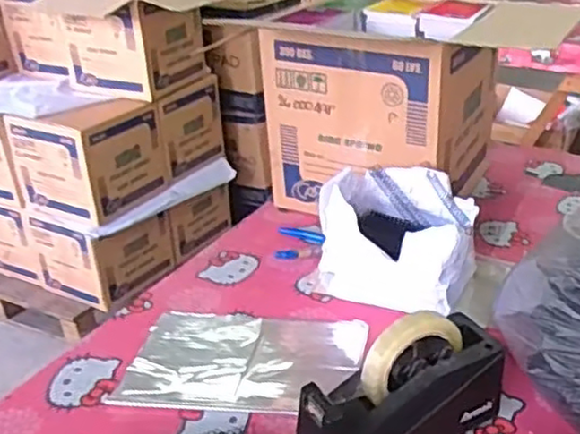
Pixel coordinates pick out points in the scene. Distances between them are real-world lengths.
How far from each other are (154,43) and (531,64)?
1.244m

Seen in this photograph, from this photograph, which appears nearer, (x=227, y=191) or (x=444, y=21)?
(x=444, y=21)

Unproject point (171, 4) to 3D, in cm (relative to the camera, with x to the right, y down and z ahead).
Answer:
(-36.4, -68.1, 230.7)

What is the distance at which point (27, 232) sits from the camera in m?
2.466

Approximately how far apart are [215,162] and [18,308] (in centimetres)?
87.1

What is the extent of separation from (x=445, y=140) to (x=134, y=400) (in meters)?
0.536

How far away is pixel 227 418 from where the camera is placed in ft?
2.409

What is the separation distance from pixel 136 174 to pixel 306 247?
1429mm

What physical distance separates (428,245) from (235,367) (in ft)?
0.887

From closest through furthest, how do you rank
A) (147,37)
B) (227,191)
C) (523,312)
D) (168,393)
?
(523,312) → (168,393) → (147,37) → (227,191)

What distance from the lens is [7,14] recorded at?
2725 millimetres

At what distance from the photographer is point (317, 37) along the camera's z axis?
96.9 cm

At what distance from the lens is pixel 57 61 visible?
2.701 m

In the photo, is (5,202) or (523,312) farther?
(5,202)

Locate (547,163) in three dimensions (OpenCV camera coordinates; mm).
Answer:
(486, -102, 1231)

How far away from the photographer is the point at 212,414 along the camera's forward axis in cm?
74.3

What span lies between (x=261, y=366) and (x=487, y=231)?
1.439ft

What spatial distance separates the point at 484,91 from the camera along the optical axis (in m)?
1.127

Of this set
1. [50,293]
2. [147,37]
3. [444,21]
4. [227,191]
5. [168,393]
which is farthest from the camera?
[227,191]

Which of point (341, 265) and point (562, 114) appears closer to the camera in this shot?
point (341, 265)

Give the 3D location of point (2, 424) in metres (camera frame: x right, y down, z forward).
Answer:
(-0.291, 0.216, 0.755)

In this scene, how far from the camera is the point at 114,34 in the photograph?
2.276 meters

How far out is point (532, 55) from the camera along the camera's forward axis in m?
2.245
